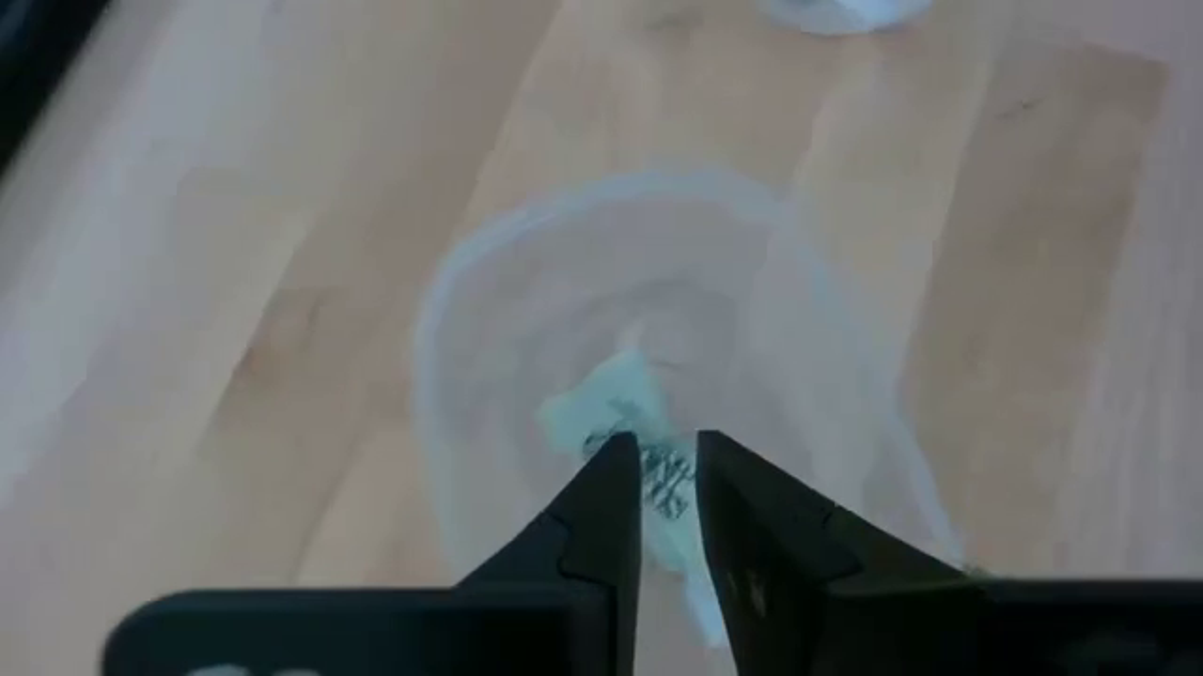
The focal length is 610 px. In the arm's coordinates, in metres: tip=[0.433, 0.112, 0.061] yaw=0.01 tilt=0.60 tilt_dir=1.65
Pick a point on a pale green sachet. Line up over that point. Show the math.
Pale green sachet: pixel (611, 414)
Where the gripper would land: (654, 466)
Error right in the image ≈ -0.012 m
Error up in the image ≈ 0.014 m
Image right, in the arm's axes = (cos(yaw), sin(yaw)) = (cos(0.01), sin(0.01)) = (1.000, 0.010)
Image up, in the arm's axes = (-sin(yaw), cos(yaw)) = (-0.010, 1.000)
Move = error right × image right + error up × image up = -0.012 × (1.000, 0.010) + 0.014 × (-0.010, 1.000) = (-0.012, 0.014) m
Goal = tip + move = (0.433, 0.112) + (-0.012, 0.014) = (0.421, 0.126) m
Distance to move = √((-0.012)² + 0.014²) = 0.018 m
Lined up to begin with (within 0.02 m)? 0.018 < 0.02, so yes
